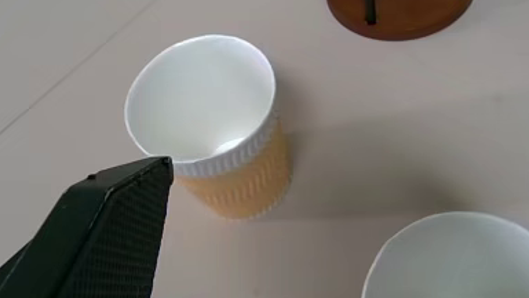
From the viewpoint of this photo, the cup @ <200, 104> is 29 cm away.
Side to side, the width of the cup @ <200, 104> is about 7 cm.
